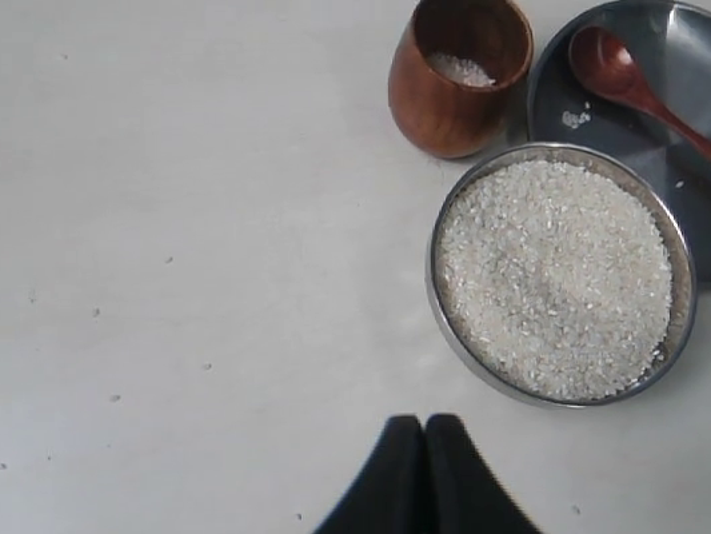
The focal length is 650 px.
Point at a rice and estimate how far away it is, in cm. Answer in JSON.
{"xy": [552, 263], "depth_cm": 34.1}
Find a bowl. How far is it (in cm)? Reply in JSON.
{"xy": [555, 152], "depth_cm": 35.1}
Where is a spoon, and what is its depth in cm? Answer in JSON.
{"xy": [602, 63], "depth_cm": 43.0}
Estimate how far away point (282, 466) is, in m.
0.334
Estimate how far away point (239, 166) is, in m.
0.380
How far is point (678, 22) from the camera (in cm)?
45.1
